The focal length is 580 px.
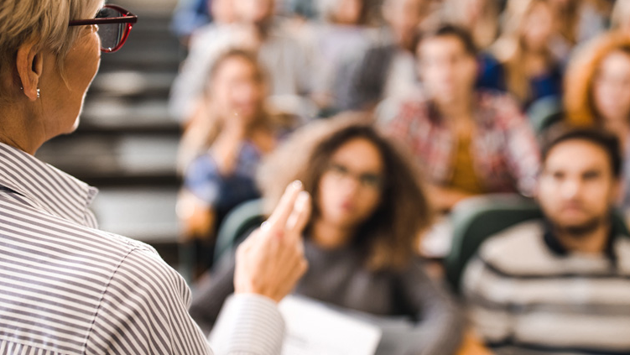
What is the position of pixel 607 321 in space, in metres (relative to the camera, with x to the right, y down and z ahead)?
(0.73, 0.36, 1.46)

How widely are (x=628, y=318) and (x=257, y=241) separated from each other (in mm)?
1152

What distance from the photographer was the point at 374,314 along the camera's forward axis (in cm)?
142

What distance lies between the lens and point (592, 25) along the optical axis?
4050mm

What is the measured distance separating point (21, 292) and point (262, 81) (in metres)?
1.78

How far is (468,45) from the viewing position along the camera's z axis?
2.44 metres

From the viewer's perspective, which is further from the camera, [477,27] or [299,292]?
[477,27]

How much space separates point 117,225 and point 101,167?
0.46 metres

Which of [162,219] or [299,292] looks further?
[162,219]

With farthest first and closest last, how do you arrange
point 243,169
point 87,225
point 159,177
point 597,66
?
point 159,177 → point 597,66 → point 243,169 → point 87,225

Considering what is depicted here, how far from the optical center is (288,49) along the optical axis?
9.94 ft

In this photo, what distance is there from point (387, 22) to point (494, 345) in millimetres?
2476

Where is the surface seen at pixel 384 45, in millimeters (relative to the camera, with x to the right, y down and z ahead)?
(367, -697, 3105)

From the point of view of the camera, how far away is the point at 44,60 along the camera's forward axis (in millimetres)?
503

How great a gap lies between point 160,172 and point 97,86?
866mm

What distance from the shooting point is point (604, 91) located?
2.40 meters

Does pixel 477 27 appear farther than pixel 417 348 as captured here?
Yes

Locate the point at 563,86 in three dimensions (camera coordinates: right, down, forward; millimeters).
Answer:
(1353, -493, 3229)

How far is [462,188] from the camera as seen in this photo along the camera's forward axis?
238 centimetres

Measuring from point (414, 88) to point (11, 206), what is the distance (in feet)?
7.96

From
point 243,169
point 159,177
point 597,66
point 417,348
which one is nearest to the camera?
point 417,348

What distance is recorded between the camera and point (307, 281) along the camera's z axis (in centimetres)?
141

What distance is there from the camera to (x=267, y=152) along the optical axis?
211cm
